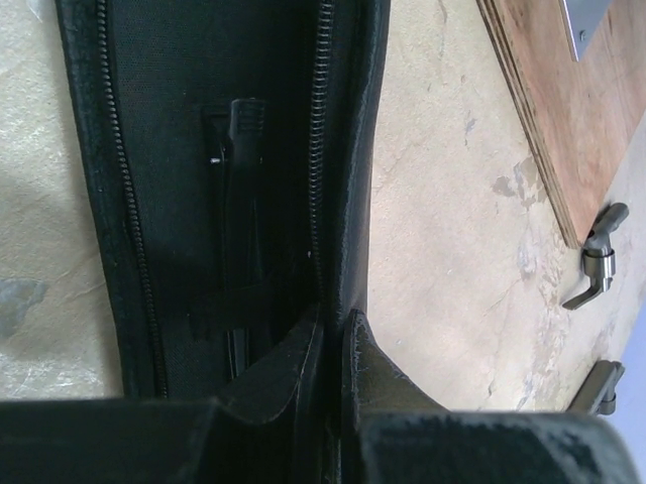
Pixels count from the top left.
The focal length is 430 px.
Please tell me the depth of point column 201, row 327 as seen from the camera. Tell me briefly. Looking through the camera, point column 201, row 327 is about 16.3 centimetres away.
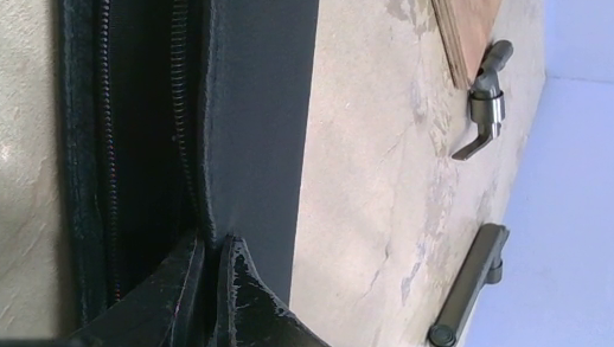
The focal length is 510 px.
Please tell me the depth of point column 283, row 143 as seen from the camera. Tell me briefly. Looking through the camera, point column 283, row 143 is about 18.2 centimetres away.
